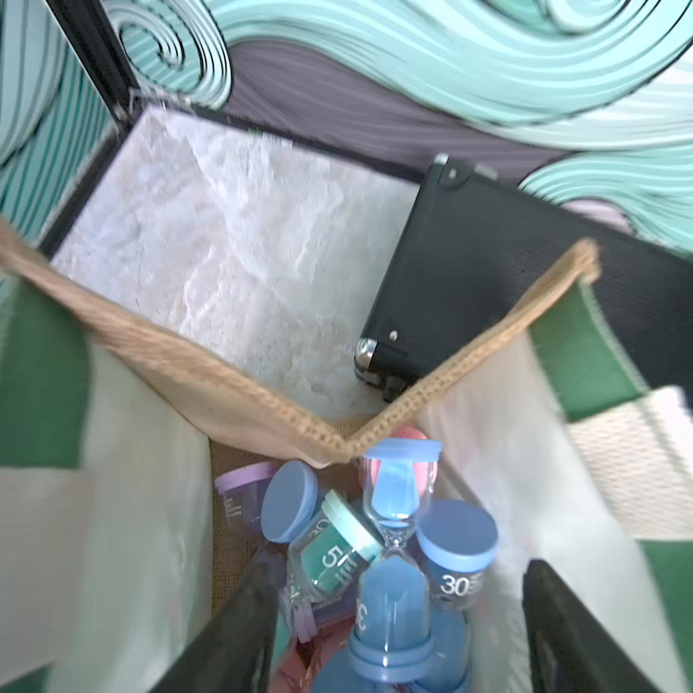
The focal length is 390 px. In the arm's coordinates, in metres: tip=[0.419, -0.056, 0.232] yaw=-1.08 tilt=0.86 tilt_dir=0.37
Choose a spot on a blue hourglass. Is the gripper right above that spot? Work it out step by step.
Blue hourglass: pixel (392, 596)
Where the gripper would land: (367, 546)
Error right in the picture ≈ 0.011 m
Error up in the picture ≈ -0.020 m
Picture right, in the arm's axes = (cos(yaw), sin(yaw)) = (cos(-1.08), sin(-1.08)) = (0.471, -0.882)
Picture up, in the arm's axes = (-sin(yaw), cos(yaw)) = (0.882, 0.471)
Move = error right × picture right + error up × picture up = 0.011 × (0.471, -0.882) + (-0.020) × (0.882, 0.471) = (-0.012, -0.019) m
New position = tip + move = (0.419, -0.056) + (-0.012, -0.019) = (0.407, -0.075) m
Distance to move = √((-0.012)² + (-0.019)²) = 0.022 m
Lined up (within 0.02 m)? 0.022 ≥ 0.02, so no
